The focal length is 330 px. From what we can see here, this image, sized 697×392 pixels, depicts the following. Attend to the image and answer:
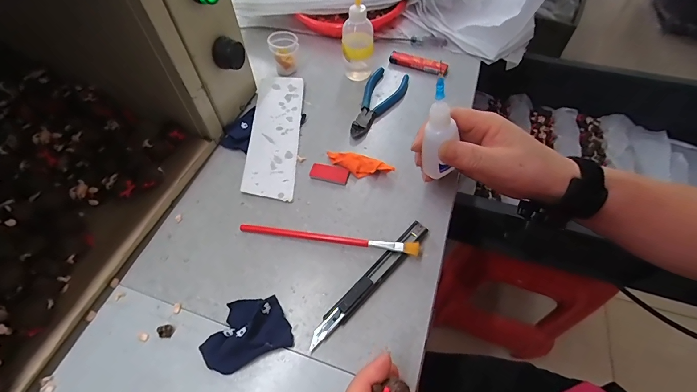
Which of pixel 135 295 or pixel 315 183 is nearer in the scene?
pixel 135 295

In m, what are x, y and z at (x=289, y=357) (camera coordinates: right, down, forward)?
(-0.046, 0.125, 0.256)

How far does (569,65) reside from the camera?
25.43 inches

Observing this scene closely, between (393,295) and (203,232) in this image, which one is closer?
(393,295)

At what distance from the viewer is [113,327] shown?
0.884 ft

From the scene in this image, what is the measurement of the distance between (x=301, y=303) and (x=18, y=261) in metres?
0.232

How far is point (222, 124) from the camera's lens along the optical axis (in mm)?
382

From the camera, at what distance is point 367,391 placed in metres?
0.196

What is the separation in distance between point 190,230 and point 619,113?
849 mm

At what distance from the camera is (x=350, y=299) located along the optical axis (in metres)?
0.271

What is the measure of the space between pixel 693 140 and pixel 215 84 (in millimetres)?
909

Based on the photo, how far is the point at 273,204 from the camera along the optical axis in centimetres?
33.6

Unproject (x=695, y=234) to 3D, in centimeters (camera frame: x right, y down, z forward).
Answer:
(30.8, 3.4, 29.3)

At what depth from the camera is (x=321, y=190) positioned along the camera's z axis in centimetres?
34.5

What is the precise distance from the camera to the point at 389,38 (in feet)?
1.623

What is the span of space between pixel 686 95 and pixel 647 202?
0.556 m

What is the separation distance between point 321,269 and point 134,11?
257 millimetres

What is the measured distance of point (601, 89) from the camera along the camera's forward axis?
0.671 m

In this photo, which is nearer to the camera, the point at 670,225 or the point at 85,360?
the point at 85,360

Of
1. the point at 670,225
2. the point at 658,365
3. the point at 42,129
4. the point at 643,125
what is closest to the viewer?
the point at 670,225

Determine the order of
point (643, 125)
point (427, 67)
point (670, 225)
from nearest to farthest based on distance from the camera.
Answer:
1. point (670, 225)
2. point (427, 67)
3. point (643, 125)

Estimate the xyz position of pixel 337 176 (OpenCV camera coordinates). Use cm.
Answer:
(-1.2, -2.1, 35.0)

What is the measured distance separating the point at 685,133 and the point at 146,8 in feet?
3.102
